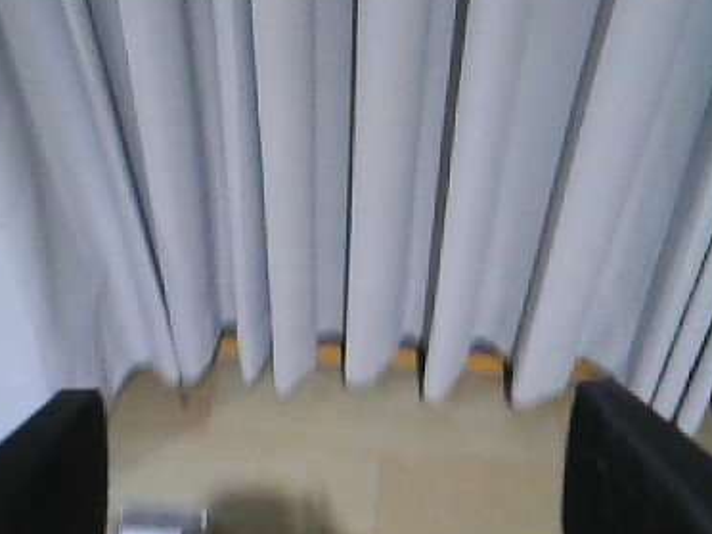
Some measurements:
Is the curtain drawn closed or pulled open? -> Drawn closed
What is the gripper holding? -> Nothing that can be seen
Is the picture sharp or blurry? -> Blurry
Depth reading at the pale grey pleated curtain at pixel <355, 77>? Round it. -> 0.98 m
